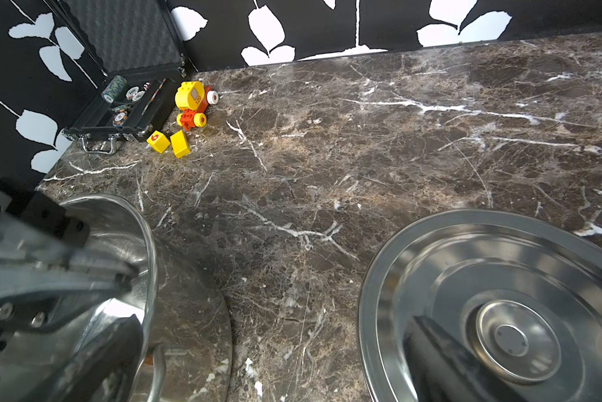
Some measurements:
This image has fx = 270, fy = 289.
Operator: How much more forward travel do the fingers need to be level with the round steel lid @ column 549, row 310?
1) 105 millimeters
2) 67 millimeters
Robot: 1) 105 millimeters
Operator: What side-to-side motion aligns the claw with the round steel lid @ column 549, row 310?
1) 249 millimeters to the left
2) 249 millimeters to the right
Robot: 2) 249 millimeters to the right
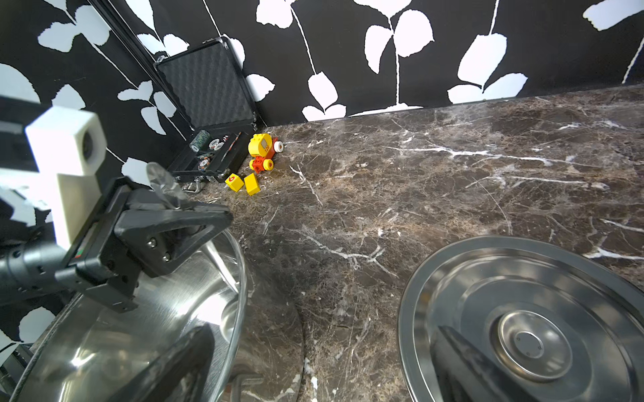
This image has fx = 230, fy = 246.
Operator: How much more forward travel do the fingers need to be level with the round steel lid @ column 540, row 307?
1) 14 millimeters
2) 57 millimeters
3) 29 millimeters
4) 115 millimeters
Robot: 4) 115 millimeters
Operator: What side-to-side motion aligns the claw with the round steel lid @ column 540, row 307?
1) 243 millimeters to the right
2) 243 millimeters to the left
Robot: 1) 243 millimeters to the right
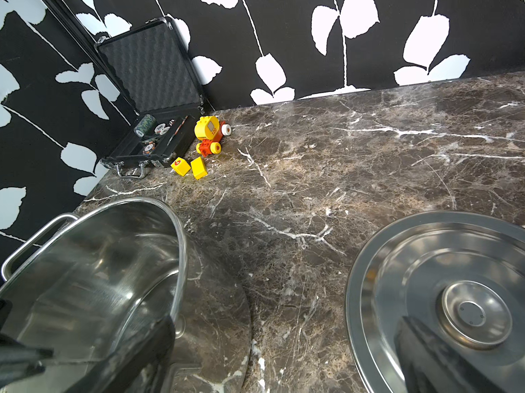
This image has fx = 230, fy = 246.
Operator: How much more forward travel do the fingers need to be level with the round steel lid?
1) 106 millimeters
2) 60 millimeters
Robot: 1) 106 millimeters
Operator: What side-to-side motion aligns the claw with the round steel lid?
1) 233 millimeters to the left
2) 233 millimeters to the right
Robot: 2) 233 millimeters to the right
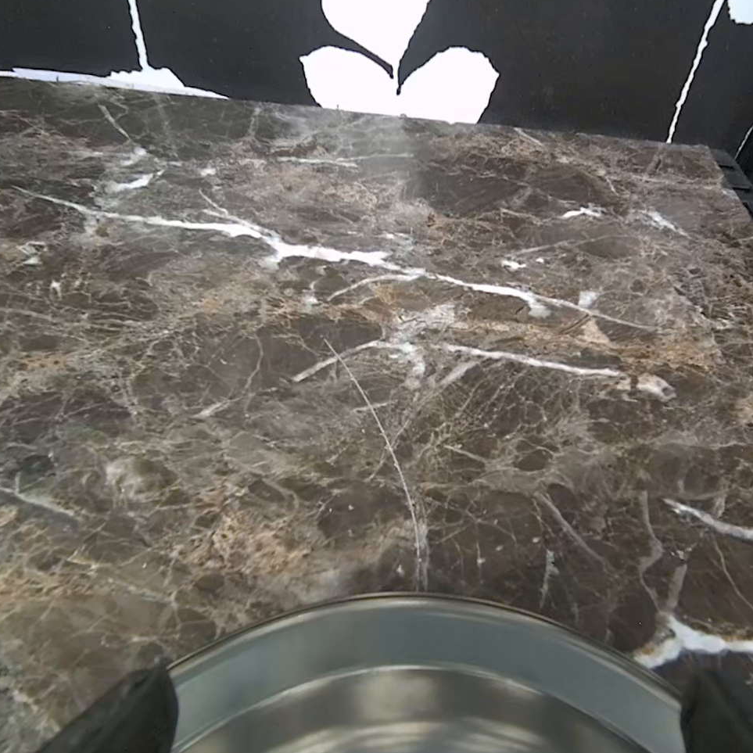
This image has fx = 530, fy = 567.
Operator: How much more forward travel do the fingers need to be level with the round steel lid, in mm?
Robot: 30 millimeters
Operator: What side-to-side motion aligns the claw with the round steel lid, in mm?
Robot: 13 millimeters to the left
